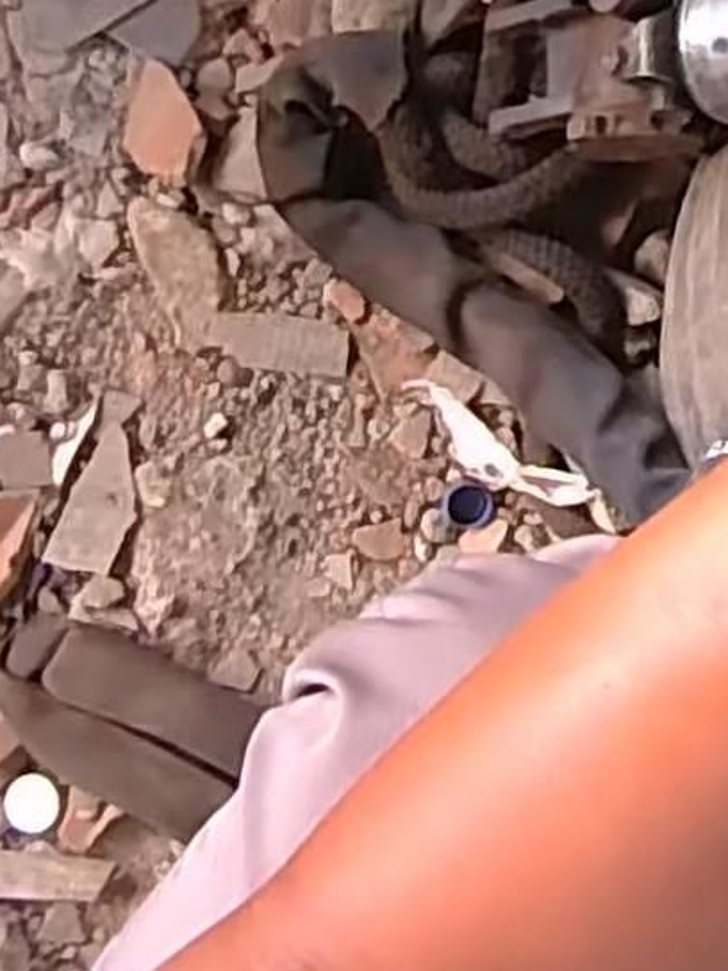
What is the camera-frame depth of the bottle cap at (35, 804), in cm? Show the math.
Edge pixels: (32, 772), (32, 836)
Physical size across the line of sight ≈ 4.5 cm
Apparent size = 836 - 772 = 64 px
Focal length ≈ 1240 px
Distance = focal length × physical size / apparent size = 1240 × 4.5 / 64 = 87.2 cm
